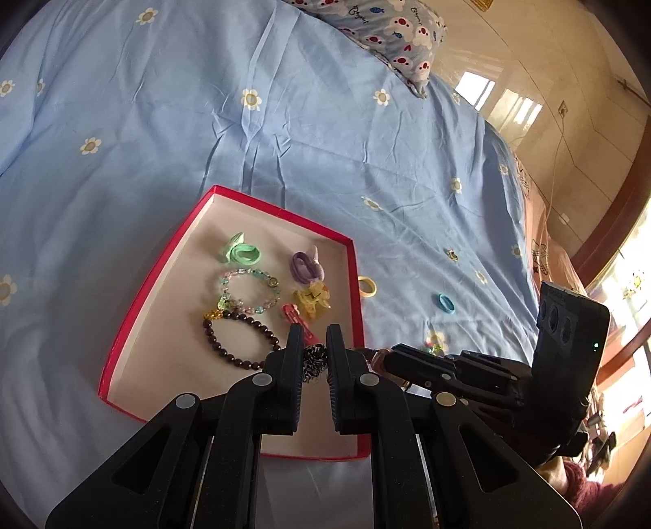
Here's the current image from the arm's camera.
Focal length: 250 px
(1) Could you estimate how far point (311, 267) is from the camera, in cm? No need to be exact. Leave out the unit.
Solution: 30
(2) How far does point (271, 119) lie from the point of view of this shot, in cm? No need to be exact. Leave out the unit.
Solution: 43
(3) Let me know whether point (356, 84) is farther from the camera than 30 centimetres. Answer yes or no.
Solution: yes
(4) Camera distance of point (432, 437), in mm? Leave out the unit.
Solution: 58
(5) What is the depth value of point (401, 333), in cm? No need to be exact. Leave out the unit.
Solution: 30
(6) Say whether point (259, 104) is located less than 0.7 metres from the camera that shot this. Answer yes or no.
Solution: yes
